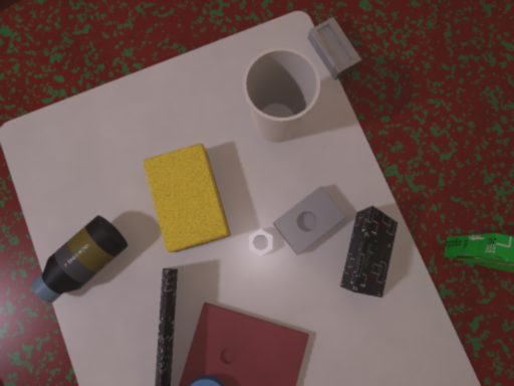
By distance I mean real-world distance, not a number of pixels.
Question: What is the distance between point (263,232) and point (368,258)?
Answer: 11.4 centimeters

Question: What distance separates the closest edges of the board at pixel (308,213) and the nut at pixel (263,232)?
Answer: 0.9 centimeters

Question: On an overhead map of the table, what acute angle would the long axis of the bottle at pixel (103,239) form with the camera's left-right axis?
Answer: 42°

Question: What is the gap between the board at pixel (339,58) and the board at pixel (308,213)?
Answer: 13.1 centimeters

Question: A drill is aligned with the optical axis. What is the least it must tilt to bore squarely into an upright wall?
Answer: 82°

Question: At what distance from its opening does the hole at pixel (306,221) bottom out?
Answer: 0.8 centimeters

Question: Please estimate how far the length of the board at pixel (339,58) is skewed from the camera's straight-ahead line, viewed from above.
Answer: 28°

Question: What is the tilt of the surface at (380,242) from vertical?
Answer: 36°

